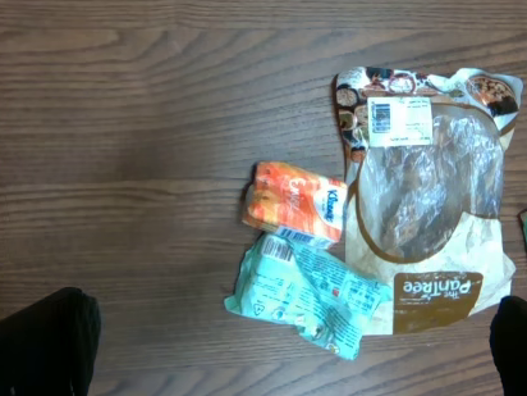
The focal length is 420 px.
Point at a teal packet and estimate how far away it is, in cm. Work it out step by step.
Pixel: (299, 291)
Endpoints: (241, 266), (369, 319)
Apparent size = sqrt((369 - 241)^2 + (319 - 266)^2) = 139 px
Actual size: about 10.9 cm
Depth = focal length * actual size / apparent size = 420 * 10.9 / 139 = 32.9 cm
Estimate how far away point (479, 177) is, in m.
0.320
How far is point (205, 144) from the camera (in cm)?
34.5
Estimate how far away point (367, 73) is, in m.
0.338
